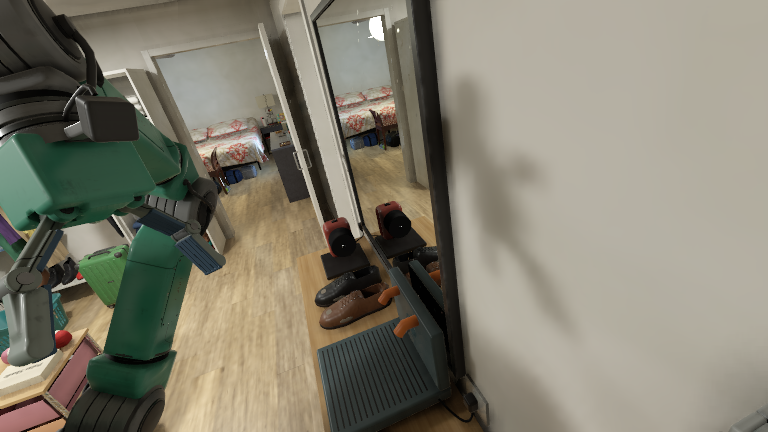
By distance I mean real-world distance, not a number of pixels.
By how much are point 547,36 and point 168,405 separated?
2.631 metres

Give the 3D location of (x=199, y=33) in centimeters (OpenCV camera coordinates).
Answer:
(-179.4, -177.4, 309.6)

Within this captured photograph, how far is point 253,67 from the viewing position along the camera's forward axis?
7.155 meters

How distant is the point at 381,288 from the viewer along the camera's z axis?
1.205 metres

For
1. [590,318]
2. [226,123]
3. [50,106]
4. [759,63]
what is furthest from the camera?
[226,123]

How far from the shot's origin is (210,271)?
311 millimetres

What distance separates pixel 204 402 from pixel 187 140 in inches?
103.20

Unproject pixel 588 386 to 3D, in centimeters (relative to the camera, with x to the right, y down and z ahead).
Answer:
(23.6, 19.6, 36.7)

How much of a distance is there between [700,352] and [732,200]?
0.122 meters

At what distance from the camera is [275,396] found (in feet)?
6.255

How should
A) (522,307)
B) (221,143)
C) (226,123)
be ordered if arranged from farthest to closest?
(226,123) > (221,143) > (522,307)

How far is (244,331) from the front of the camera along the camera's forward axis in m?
2.446

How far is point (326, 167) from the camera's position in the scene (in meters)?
2.765

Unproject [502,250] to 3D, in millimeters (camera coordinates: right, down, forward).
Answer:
(169, 49, 453)

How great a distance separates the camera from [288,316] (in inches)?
98.62

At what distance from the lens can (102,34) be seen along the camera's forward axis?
9.445ft

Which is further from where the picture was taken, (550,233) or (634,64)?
(550,233)

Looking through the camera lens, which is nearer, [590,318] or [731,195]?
[731,195]

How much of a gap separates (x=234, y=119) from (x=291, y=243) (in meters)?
4.866

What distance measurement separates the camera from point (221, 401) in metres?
1.943

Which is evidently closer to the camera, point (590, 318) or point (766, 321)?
point (766, 321)

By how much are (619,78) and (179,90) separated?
8496mm

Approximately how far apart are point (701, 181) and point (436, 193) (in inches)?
14.54
